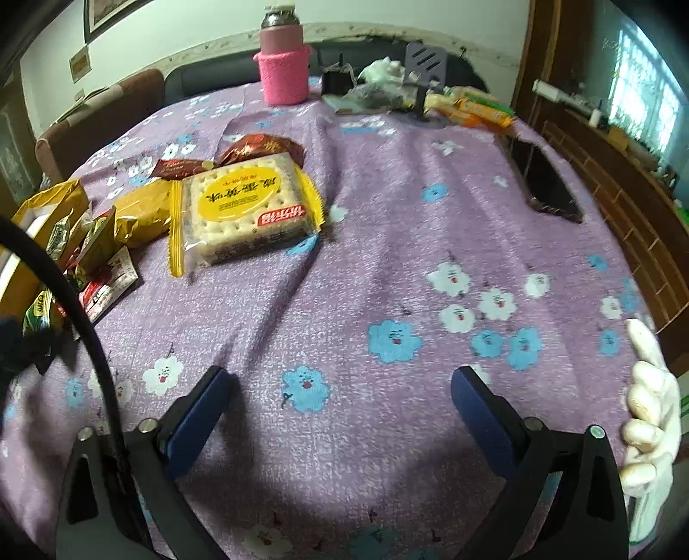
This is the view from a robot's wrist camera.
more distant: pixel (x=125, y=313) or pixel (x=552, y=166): pixel (x=552, y=166)
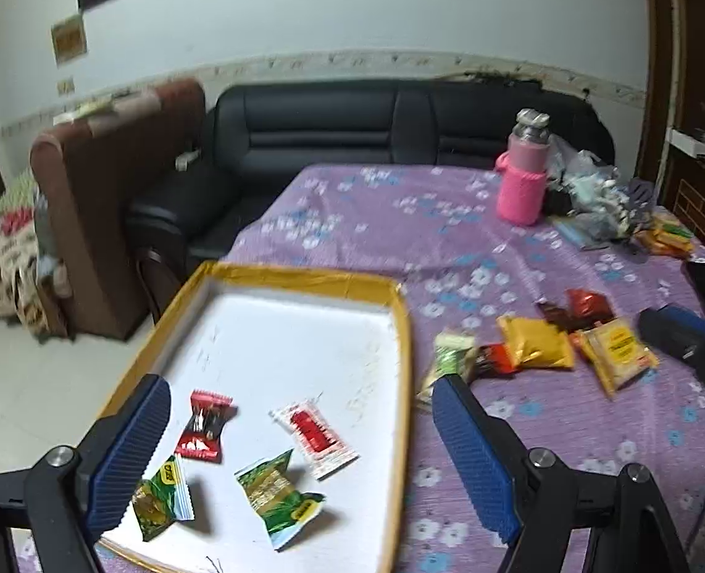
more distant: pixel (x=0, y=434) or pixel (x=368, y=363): pixel (x=0, y=434)
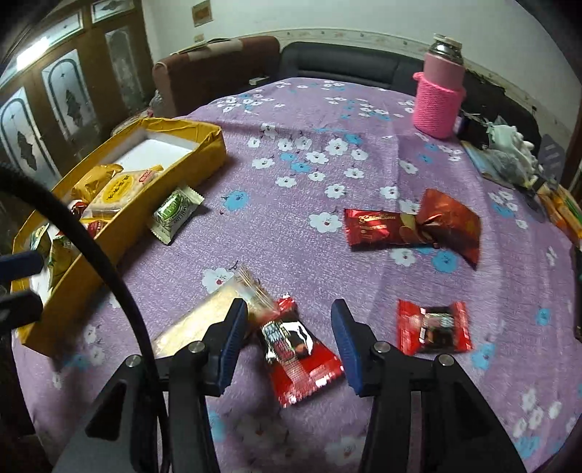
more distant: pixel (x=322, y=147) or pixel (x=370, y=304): pixel (x=322, y=147)
